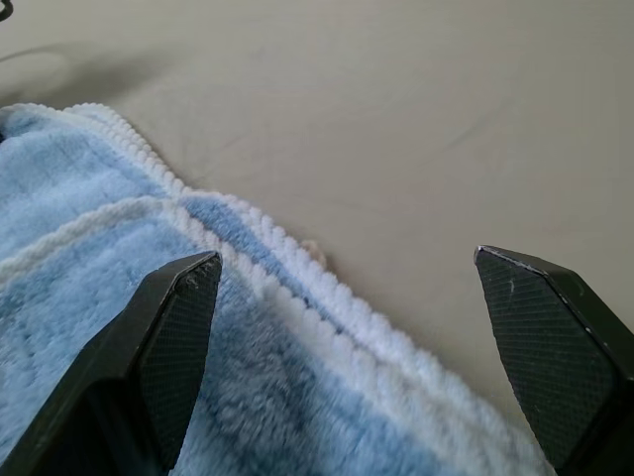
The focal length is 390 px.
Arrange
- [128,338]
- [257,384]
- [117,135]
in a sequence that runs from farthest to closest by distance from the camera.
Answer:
[117,135] > [257,384] > [128,338]

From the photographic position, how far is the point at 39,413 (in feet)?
0.183

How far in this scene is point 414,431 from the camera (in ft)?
0.250

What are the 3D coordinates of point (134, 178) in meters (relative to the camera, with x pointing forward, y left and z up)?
(0.159, 0.073, 0.024)

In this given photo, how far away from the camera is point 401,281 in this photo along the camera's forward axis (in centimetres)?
12.8

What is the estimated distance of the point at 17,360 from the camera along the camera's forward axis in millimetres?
101

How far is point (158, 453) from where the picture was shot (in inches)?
2.56

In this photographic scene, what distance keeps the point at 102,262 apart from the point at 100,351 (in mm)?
58

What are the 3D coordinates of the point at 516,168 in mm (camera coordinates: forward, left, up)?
(148, -78, 26)

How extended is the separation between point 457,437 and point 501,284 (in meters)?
0.035

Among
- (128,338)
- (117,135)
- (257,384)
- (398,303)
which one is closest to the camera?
(128,338)

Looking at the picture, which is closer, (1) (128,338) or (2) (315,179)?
(1) (128,338)

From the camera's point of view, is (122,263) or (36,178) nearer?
(122,263)

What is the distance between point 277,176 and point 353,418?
0.114m

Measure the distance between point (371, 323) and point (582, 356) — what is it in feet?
0.151

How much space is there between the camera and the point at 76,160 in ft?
0.558

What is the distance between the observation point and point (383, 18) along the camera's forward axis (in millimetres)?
239

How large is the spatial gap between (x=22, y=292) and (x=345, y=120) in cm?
14.4

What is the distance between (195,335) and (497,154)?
0.134m

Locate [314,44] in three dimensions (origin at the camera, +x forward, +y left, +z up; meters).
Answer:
(0.237, -0.001, 0.118)

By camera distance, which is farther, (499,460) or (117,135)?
(117,135)

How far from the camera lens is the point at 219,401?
88mm

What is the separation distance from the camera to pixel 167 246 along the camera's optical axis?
0.116 meters
